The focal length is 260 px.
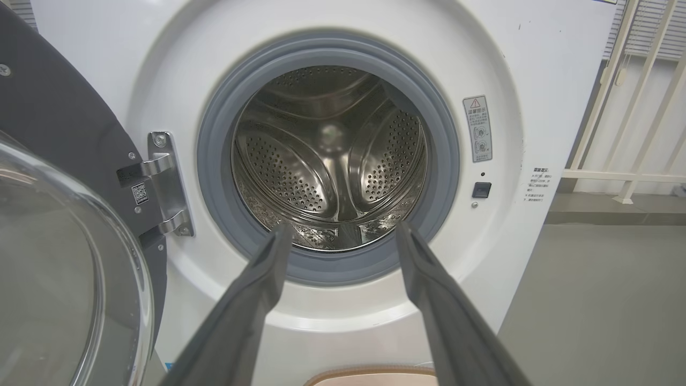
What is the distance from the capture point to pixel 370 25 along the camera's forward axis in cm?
26.9

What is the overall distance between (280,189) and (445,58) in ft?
1.701

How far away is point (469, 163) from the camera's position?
13.28 inches

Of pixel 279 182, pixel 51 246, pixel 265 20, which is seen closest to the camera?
pixel 51 246

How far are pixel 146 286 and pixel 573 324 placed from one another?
0.985 metres

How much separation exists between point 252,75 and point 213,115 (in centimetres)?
6.6

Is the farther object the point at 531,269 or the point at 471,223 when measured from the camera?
the point at 531,269

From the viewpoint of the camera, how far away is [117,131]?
246mm

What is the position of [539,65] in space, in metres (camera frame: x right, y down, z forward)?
(0.213, -0.130, 0.276)

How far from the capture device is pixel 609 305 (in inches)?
29.78

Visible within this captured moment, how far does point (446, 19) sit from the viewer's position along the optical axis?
0.265 meters

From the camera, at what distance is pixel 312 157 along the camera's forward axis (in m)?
0.683

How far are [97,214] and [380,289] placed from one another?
0.363 metres

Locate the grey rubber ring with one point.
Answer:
[444,160]

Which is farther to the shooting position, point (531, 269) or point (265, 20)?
point (531, 269)

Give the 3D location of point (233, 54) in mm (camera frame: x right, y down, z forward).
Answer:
(-116, -140, 276)

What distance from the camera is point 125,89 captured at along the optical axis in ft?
0.886

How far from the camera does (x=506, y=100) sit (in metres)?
0.298
